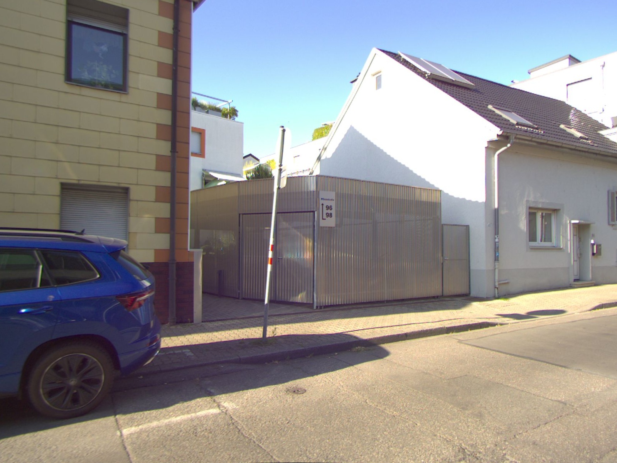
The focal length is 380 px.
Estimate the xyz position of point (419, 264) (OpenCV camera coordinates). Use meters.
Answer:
(3.07, 0.87, 10.60)

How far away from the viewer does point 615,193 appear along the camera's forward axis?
15.7 meters

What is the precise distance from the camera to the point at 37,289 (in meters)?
3.23

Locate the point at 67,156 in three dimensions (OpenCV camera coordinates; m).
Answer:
(-3.90, -1.17, 6.03)

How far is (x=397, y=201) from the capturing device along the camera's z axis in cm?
1020

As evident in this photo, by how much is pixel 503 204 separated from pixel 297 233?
7003mm

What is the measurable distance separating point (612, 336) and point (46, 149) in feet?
33.3

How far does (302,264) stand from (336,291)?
104cm

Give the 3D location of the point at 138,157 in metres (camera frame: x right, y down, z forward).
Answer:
(-2.97, -1.25, 6.56)

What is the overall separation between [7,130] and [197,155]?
2082 centimetres

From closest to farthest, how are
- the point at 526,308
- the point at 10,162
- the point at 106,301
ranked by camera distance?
the point at 106,301 → the point at 10,162 → the point at 526,308

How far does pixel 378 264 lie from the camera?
9.72 meters

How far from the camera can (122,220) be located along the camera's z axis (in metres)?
6.62

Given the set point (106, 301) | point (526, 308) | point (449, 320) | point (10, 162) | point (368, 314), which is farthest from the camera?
point (526, 308)

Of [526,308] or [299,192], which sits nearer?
[299,192]

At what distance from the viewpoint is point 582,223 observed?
13697 millimetres

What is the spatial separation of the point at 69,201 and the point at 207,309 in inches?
159

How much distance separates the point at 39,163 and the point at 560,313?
11.6 meters

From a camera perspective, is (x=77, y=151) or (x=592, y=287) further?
(x=592, y=287)

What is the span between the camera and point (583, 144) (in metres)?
14.0

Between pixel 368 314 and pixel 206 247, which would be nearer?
pixel 368 314

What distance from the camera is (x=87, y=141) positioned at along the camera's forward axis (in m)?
6.16

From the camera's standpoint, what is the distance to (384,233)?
987cm
